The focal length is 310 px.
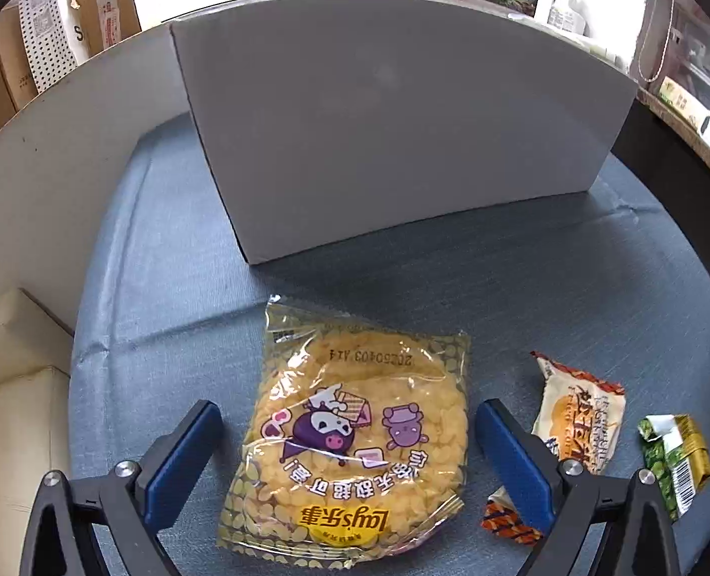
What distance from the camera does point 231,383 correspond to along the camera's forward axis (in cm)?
11.6

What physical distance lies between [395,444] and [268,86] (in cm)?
12.3

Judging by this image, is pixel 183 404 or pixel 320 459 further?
pixel 183 404

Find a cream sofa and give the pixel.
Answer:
(1, 392)

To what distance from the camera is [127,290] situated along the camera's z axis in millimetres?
142

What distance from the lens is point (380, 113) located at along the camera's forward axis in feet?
0.349

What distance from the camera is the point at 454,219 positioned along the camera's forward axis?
0.565 ft

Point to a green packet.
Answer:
(678, 462)

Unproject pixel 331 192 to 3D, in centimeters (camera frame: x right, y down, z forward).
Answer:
(-1.0, -4.2, 13.2)

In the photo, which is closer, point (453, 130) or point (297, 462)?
point (297, 462)

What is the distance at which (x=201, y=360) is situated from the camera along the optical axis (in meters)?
0.121

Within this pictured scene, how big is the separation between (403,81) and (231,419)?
5.79 inches

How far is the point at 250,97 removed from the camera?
84 mm

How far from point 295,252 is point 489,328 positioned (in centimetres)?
10.2

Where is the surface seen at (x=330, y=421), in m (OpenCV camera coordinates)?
(-0.008, 0.043, 0.092)

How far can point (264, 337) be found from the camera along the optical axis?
0.117m

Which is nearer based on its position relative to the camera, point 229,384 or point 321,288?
point 229,384

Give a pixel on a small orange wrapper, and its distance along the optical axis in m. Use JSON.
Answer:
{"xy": [507, 522], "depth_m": 0.075}

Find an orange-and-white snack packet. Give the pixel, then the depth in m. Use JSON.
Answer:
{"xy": [577, 412], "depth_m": 0.090}

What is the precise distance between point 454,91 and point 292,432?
0.144 m

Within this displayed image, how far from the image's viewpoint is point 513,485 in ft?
0.231
